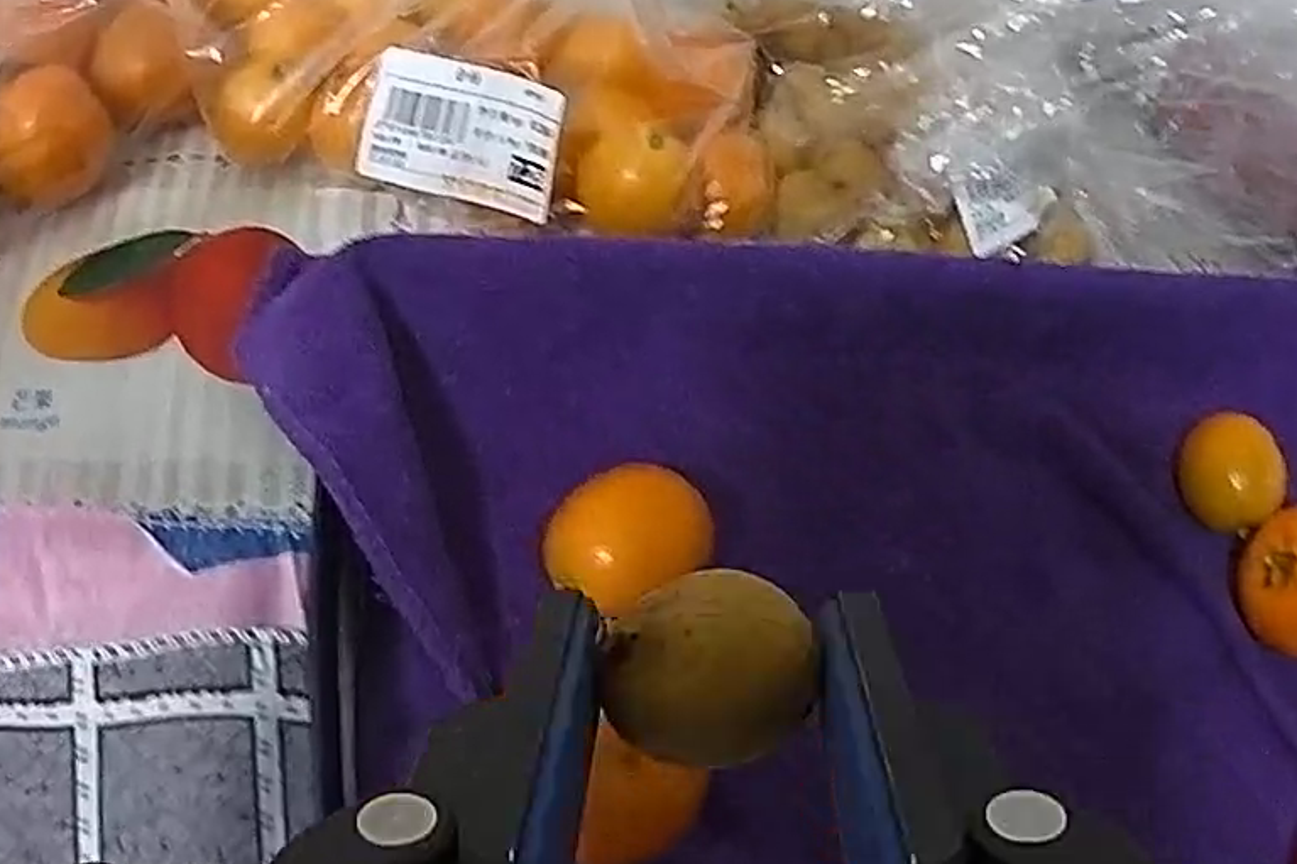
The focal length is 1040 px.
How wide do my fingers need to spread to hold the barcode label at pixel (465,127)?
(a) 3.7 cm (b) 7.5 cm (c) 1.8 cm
a
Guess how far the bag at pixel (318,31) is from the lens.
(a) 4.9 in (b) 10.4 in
b
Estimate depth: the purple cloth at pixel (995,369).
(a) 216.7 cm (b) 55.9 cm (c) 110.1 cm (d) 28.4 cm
d
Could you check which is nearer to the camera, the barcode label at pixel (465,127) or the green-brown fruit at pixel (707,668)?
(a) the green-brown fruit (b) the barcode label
a
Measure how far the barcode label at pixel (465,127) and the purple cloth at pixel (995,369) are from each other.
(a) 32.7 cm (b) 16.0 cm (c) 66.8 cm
b
